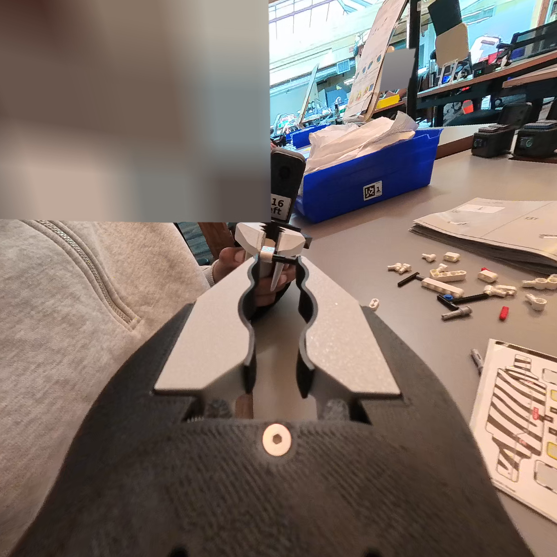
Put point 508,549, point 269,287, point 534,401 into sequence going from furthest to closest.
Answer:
point 269,287 > point 534,401 > point 508,549

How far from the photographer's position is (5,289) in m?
0.13

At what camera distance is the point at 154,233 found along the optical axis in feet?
0.84

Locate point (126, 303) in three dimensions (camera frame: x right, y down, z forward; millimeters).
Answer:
(-129, 21, 198)

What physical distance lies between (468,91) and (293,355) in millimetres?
2705

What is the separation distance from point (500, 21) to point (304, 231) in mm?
7978

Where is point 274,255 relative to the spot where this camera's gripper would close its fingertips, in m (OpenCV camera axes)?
(-0.003, 0.000, 0.000)

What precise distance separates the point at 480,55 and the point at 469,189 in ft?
21.17

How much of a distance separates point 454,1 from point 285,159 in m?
2.74

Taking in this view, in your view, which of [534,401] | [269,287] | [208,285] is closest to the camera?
[534,401]

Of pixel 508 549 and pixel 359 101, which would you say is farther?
pixel 359 101

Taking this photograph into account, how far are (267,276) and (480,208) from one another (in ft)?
1.11

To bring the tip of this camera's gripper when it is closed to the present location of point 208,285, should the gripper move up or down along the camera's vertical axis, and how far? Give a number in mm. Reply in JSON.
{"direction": "down", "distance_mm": 22}

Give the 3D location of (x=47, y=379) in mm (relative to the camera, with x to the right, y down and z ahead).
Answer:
(-127, 55, 128)

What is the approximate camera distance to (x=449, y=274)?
25.7cm

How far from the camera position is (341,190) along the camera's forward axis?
1.526 ft

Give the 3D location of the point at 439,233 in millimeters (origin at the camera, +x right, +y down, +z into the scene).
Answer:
(229, -63, 333)

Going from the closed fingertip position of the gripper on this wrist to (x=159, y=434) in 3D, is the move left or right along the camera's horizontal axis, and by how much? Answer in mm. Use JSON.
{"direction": "left", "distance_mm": 28}

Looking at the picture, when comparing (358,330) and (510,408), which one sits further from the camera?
(510,408)

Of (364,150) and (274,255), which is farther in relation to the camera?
(364,150)

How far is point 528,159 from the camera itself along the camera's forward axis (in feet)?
1.54

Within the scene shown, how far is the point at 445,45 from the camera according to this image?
1.94 meters

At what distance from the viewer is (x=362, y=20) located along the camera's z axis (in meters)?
4.73

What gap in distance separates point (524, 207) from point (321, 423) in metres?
0.42

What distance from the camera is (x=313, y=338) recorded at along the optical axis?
0.08 metres

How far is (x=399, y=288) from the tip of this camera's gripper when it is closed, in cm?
18.6

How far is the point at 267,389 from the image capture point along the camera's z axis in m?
0.21
